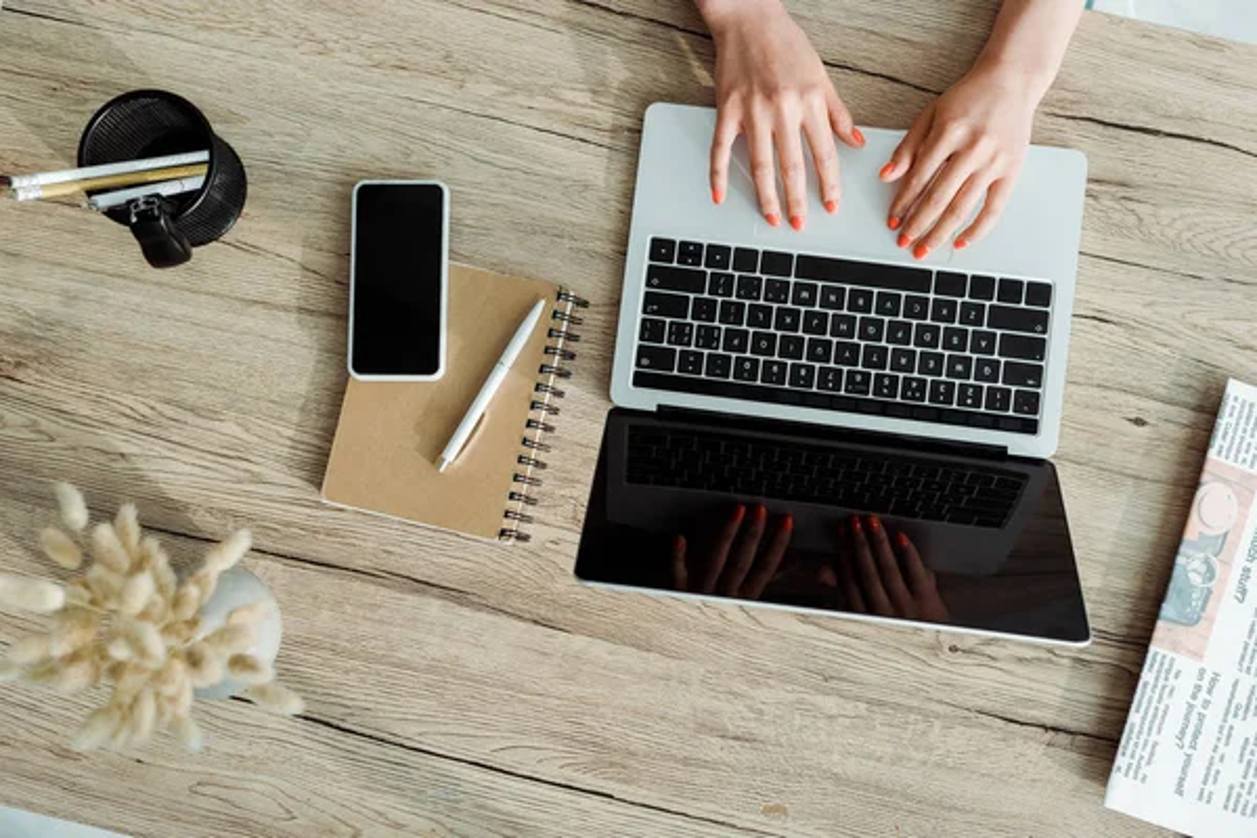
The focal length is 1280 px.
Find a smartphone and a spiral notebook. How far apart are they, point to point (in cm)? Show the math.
Smartphone: at (399, 279), depth ≈ 89.8 cm
Spiral notebook: at (434, 409), depth ≈ 89.4 cm
Gap across the image ≈ 9.4 cm
Depth gap = 89.8 - 89.4 = 0.4 cm
Total distance = √(gap across the image² + depth gap²) = √(9.4² + 0.4²) = 9.4 cm
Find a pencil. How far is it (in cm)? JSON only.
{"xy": [107, 183], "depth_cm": 83.4}
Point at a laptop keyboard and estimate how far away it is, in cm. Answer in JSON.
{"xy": [843, 336], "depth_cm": 87.9}
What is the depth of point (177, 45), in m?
0.933
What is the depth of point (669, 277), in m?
0.890
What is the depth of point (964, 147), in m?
0.886
